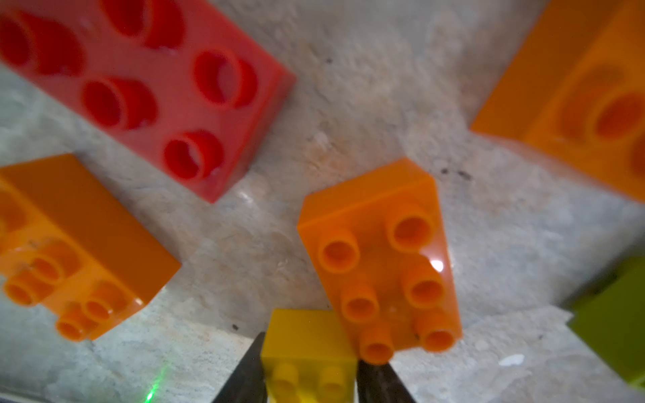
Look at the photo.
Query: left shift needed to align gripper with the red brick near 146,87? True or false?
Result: True
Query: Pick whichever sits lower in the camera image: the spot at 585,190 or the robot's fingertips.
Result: The robot's fingertips
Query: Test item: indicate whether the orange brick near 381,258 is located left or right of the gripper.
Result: Right
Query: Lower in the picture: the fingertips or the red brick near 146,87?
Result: The fingertips
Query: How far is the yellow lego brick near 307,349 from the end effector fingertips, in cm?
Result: Approximately 2.4 cm
